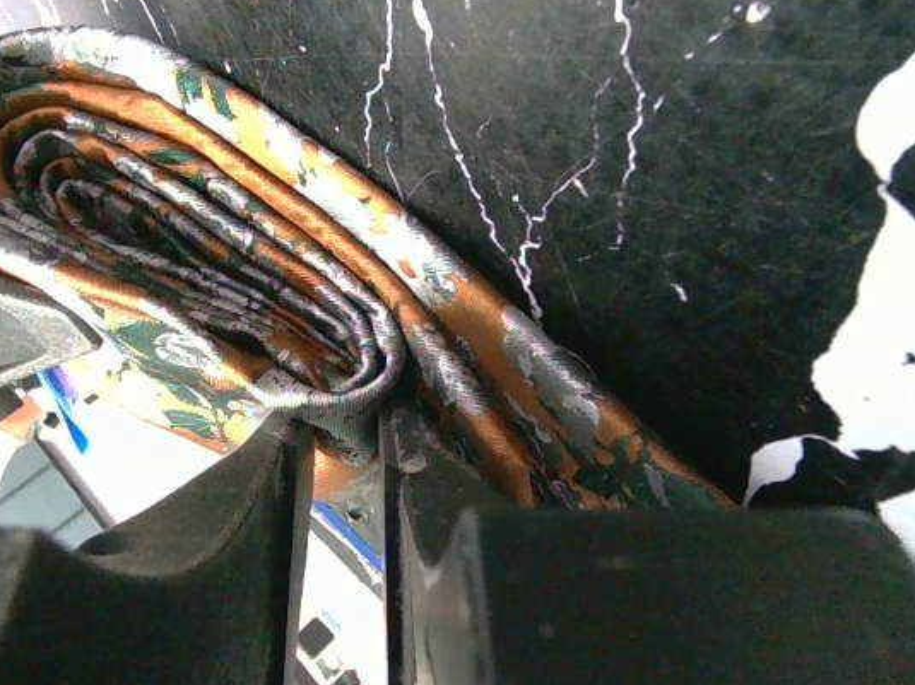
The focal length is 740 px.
### L/R offset to the fabric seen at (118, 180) from the tips (mm)? Format: JSON Use signs: + is right.
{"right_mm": -45}

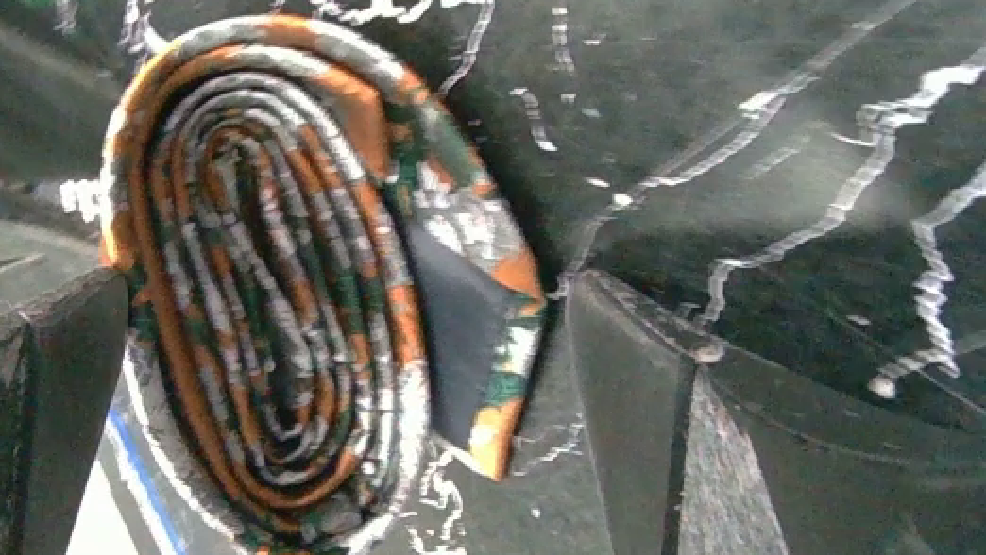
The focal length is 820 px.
### L/R offset to the fabric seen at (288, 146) from the tips (mm)? Format: JSON Use signs: + is right.
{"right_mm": -12}

